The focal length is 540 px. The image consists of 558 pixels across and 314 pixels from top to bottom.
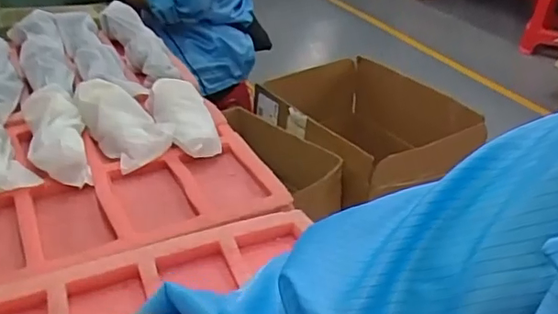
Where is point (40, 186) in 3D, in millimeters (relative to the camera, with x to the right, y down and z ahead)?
(-277, 35, 634)

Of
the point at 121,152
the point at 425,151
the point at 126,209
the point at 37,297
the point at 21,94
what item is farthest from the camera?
the point at 425,151

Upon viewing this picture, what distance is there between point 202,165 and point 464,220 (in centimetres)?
46.8

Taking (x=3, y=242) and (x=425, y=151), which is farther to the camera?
(x=425, y=151)

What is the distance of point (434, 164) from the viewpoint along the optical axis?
120.4 centimetres

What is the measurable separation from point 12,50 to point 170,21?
1.459 ft

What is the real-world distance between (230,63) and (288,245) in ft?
3.20

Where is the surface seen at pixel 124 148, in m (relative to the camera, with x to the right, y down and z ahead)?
(-0.196, -0.011, 0.690)

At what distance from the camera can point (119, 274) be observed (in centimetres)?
50.8

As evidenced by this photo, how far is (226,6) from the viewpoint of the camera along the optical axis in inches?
55.90

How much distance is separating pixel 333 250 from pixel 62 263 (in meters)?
0.34

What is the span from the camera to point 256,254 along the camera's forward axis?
0.55 m

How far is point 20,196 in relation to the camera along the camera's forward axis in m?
0.61

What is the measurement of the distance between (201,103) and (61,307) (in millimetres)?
361

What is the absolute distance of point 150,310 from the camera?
328 millimetres

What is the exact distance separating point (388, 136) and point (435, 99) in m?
0.19

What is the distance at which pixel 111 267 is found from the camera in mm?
507

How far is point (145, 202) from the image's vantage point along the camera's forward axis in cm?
62.4

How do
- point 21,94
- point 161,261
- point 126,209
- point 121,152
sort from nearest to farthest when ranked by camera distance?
point 161,261, point 126,209, point 121,152, point 21,94

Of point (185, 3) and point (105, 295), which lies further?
point (185, 3)

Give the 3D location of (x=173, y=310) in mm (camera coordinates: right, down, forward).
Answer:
(-62, 90, 319)

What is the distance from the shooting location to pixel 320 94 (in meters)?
1.66

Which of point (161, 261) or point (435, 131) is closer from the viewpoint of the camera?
point (161, 261)
